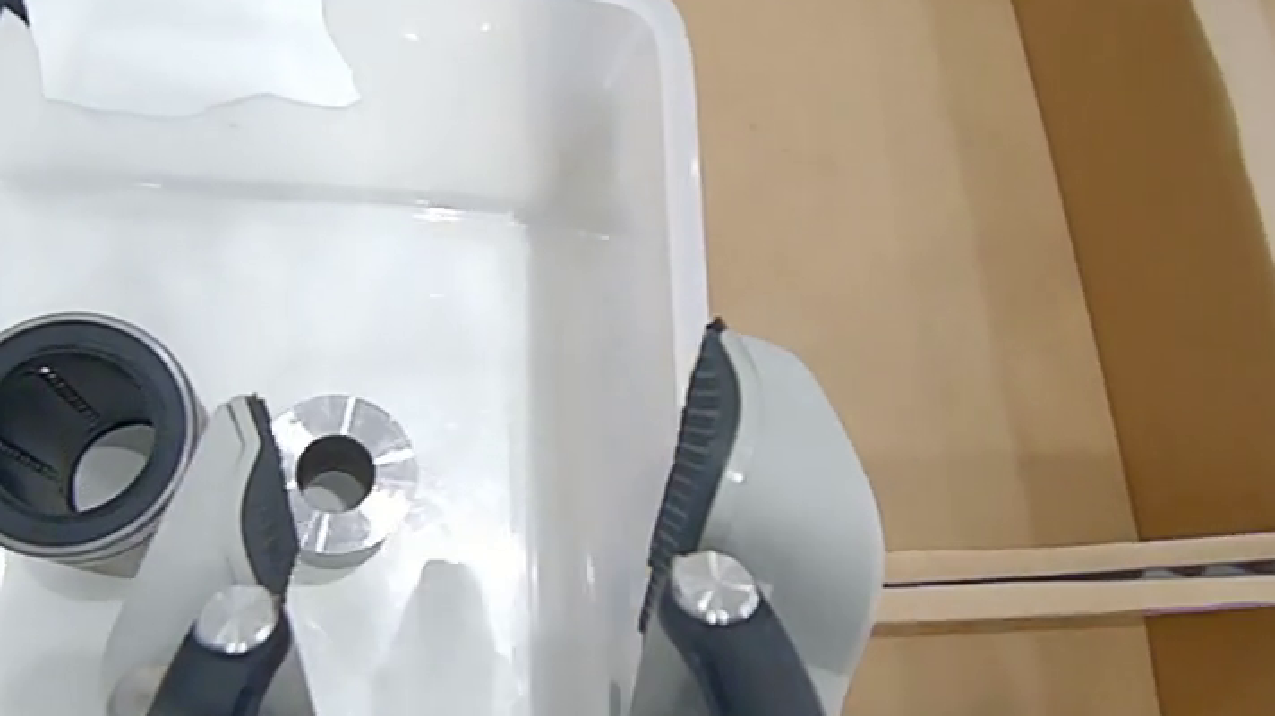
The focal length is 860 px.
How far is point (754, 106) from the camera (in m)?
0.312
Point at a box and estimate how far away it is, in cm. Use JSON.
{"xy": [1057, 156], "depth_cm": 33.2}
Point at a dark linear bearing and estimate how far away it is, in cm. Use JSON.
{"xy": [47, 392], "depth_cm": 19.5}
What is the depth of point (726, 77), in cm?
31.3
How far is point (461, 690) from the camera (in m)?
0.245
